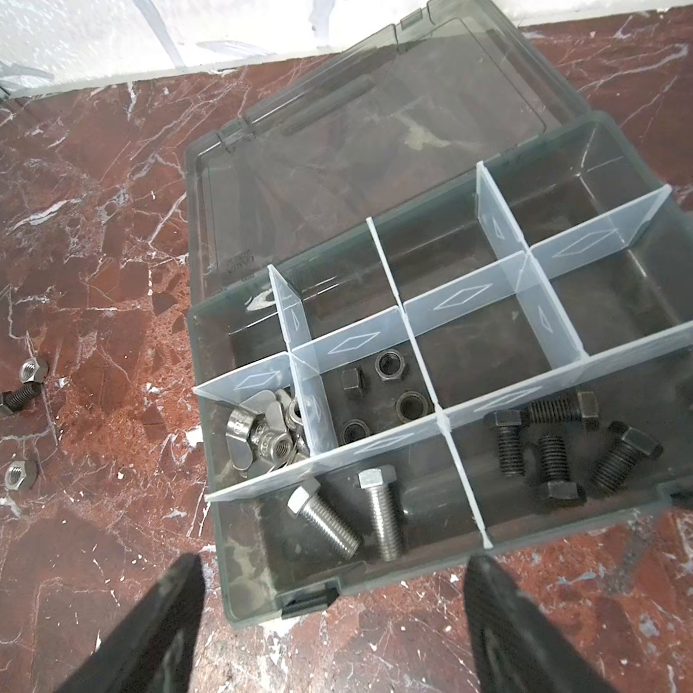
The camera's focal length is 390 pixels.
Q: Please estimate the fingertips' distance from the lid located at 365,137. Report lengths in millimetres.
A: 337
